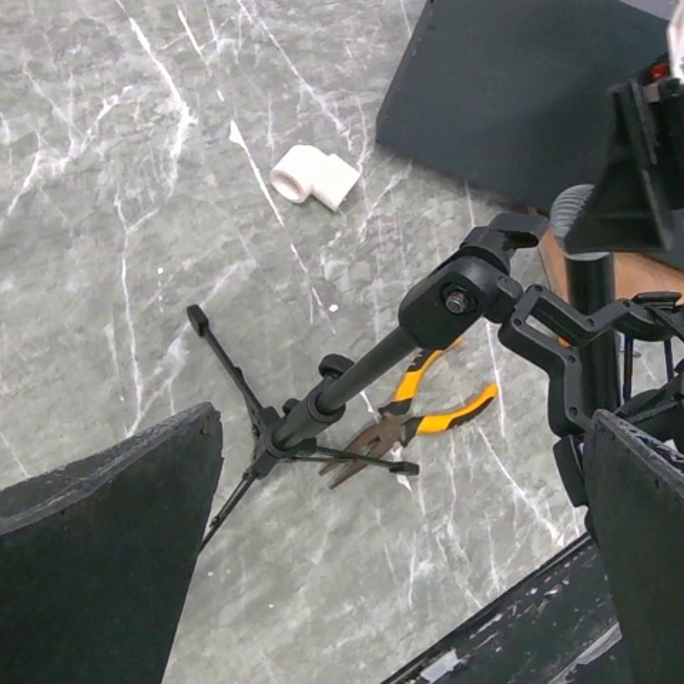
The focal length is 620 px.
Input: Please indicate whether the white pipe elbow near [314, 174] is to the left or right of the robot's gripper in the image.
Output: left
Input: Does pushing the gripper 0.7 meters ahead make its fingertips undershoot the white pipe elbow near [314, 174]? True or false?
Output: False
